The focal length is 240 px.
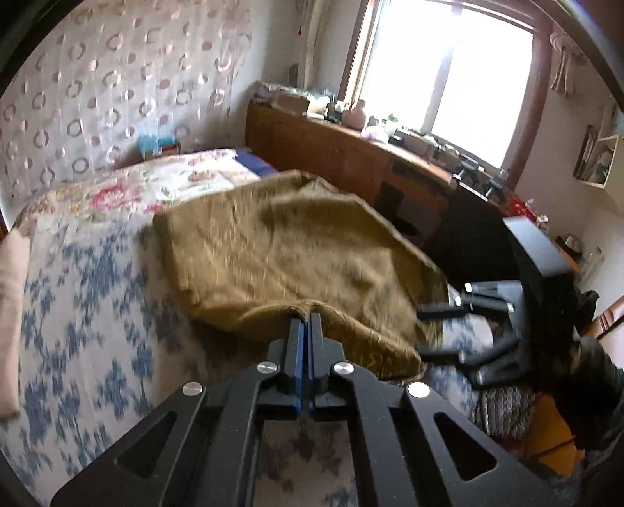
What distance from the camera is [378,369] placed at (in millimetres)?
163

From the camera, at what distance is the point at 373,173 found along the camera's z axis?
1.33m

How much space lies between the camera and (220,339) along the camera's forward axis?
7.94 inches

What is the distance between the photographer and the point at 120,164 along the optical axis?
1349 mm

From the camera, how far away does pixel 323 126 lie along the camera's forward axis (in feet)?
4.66

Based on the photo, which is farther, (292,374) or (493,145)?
(493,145)

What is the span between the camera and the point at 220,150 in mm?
1319

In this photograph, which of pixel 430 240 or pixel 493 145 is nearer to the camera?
pixel 430 240

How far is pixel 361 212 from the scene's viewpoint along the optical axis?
0.34 metres

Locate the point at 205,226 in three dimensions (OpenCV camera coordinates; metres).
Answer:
(-0.125, -0.046, 0.281)

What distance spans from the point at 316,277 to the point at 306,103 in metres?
1.66

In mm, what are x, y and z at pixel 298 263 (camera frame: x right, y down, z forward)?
(-9, 0, 280)

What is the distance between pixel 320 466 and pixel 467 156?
1669mm

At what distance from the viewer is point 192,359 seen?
7.11 inches

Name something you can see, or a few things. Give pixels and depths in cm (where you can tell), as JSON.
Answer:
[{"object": "olive-gold cloth", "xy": [281, 250], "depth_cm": 29.5}, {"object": "pink-flowered quilt", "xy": [156, 183], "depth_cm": 91.2}, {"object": "wooden cabinet", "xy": [335, 156], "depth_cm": 145.5}, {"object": "blue-flowered cover", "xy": [90, 312]}]

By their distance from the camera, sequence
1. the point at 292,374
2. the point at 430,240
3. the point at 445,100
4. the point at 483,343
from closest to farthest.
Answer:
the point at 292,374
the point at 483,343
the point at 430,240
the point at 445,100

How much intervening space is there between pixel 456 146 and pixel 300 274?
162.5cm

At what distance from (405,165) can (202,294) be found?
128.4 cm
